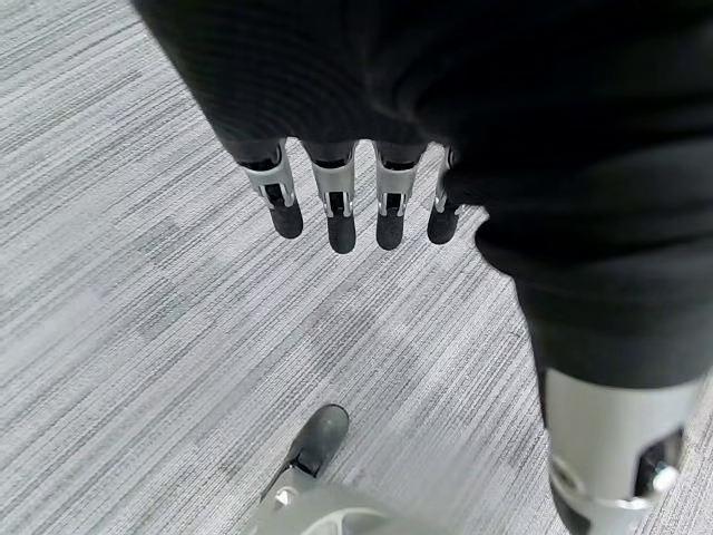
the spot at (564, 202) vs the spot at (416, 405) nearer: the spot at (564, 202)
camera range to the spot at (163, 154): 66.9 centimetres
greater camera distance (the spot at (467, 324), the spot at (603, 315)): the spot at (467, 324)
camera range to the spot at (592, 219): 6.2 centimetres
direct distance the spot at (155, 443)–the spot at (163, 154): 51.4 centimetres
the spot at (155, 443) depth estimate: 52.7 centimetres
